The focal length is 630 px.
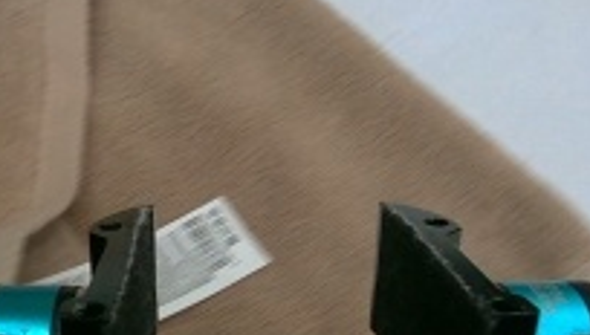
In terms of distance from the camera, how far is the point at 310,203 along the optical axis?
8.38 inches

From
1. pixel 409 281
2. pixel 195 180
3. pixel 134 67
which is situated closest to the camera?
pixel 409 281

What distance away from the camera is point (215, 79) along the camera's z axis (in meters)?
0.245

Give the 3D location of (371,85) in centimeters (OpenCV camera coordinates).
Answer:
(2.7, -3.0, 24.5)

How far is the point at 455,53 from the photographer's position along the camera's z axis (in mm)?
259

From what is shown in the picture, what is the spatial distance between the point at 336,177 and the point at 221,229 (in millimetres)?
44

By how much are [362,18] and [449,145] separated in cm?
7.1

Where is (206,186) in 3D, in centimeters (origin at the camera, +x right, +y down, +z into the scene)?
(-3.1, 0.7, 21.5)

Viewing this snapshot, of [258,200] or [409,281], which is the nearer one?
[409,281]

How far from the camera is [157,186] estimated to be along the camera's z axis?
8.43 inches

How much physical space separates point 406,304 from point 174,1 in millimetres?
210

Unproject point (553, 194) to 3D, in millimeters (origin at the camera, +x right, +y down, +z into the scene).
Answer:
(83, 10, 219)

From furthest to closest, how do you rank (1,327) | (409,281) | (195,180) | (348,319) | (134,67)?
(134,67) > (195,180) > (348,319) > (409,281) > (1,327)

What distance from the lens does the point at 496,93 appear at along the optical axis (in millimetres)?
247

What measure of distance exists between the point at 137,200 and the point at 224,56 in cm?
7.5

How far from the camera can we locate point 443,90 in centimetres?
24.6

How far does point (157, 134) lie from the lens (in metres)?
0.228

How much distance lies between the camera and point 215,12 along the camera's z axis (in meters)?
0.269

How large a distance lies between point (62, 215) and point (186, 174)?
4.5 cm

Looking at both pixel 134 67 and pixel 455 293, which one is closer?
pixel 455 293

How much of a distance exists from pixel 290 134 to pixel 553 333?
0.158 m

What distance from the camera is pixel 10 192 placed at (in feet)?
0.658
